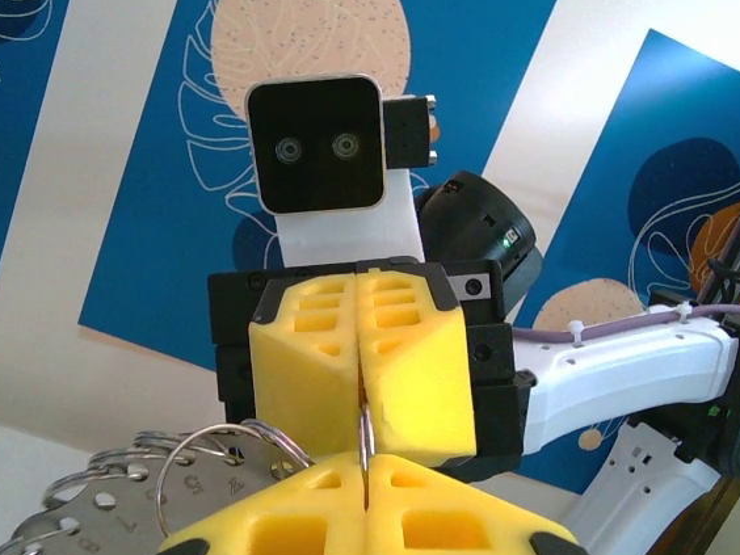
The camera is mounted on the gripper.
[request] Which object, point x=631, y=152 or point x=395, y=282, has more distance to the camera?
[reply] Point x=631, y=152.
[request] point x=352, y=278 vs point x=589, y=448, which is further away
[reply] Point x=589, y=448.
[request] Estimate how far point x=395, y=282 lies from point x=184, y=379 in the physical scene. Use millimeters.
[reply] 616 millimetres.
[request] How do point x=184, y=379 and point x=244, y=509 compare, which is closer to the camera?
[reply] Point x=244, y=509.
